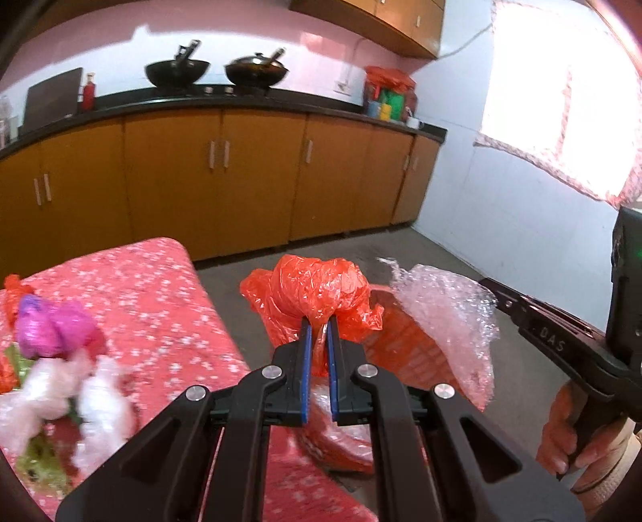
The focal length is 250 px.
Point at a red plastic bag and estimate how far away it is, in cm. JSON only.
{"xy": [315, 288], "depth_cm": 12.1}
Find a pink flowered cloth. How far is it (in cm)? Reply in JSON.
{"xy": [161, 325], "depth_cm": 24.2}
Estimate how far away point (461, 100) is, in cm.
130.1
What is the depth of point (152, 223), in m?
0.81
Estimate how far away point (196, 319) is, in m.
0.26
